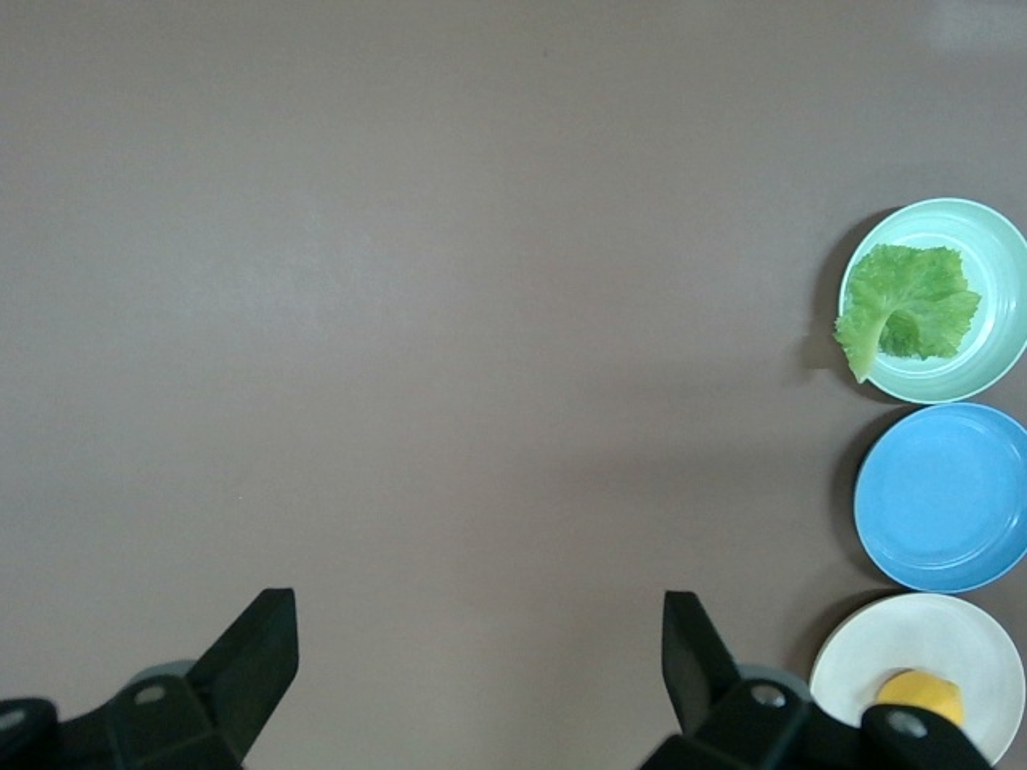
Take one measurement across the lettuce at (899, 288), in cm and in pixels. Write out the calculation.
Actual span ≈ 11.4 cm
Opposite edges: (888, 246), (918, 357)
Span in the image = √((918 - 888)² + (357 - 246)²) = 115 px
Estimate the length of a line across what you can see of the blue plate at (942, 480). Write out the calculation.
Actual span ≈ 19.6 cm
Opposite edges: (941, 405), (941, 591)
Span in the image = 591 - 405 = 186 px
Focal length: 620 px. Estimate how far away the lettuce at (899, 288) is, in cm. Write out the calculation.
Depth = focal length · actual span / span in the image = 620 · 11.4 / 115 = 61.5 cm
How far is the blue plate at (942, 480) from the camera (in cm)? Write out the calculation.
Depth = focal length · actual span / span in the image = 620 · 19.6 / 186 = 65.3 cm
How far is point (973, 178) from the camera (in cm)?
61.5
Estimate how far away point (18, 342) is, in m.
0.612
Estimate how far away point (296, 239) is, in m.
0.607
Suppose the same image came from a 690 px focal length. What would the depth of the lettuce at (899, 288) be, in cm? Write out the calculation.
Depth = focal length · actual span / span in the image = 690 · 11.4 / 115 = 68.4 cm
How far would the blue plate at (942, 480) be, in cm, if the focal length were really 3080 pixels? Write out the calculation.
Depth = focal length · actual span / span in the image = 3080 · 19.6 / 186 = 324.6 cm
